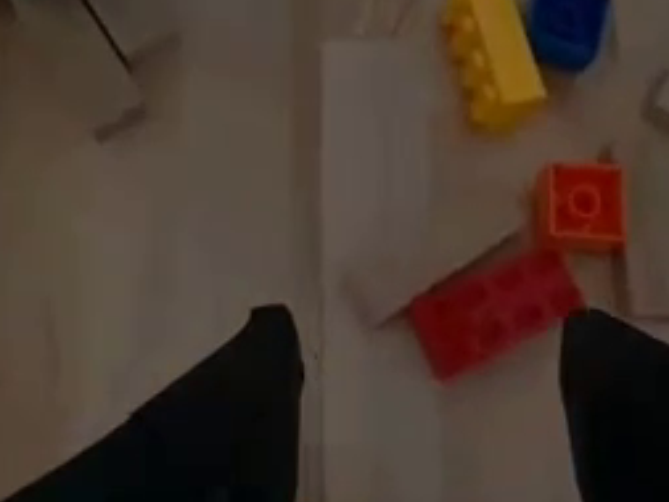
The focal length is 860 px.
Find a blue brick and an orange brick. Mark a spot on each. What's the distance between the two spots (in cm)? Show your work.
Blue brick: at (572, 6), depth ≈ 37.6 cm
Orange brick: at (583, 210), depth ≈ 35.5 cm
Difference in the image plane ≈ 8.9 cm
Depth difference = 37.6 − 35.5 = 2.1 cm
Total distance = √(difference in the image plane² + depth difference²) = √(8.9² + 2.1²) = 9.1 cm
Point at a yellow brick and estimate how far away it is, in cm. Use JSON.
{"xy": [482, 30], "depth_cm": 35.7}
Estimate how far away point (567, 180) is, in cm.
35.7
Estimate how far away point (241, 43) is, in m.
0.378
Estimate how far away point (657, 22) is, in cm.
40.6
